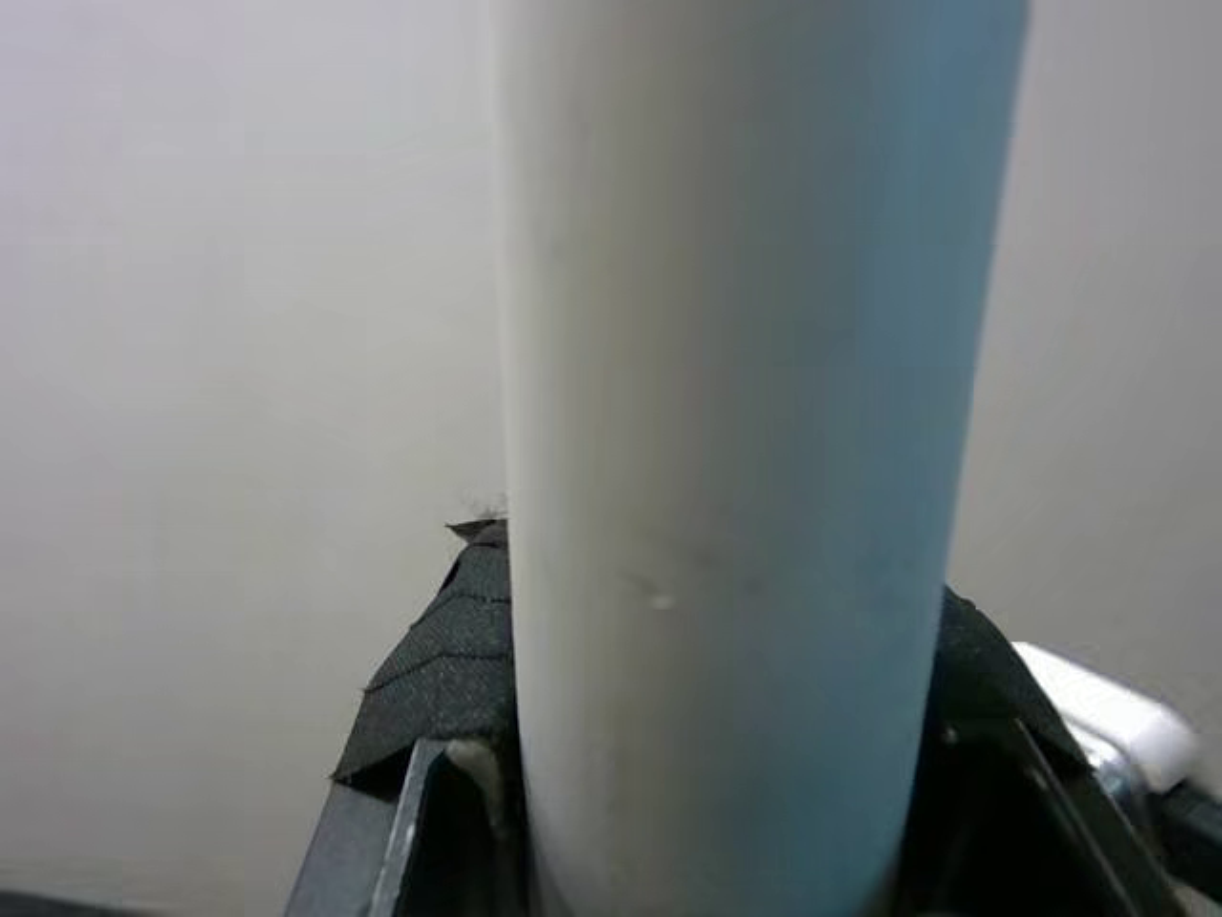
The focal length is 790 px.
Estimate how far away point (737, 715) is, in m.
0.058
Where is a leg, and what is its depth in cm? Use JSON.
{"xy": [753, 440], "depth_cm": 5.7}
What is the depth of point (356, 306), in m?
0.452
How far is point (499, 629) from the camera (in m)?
0.072
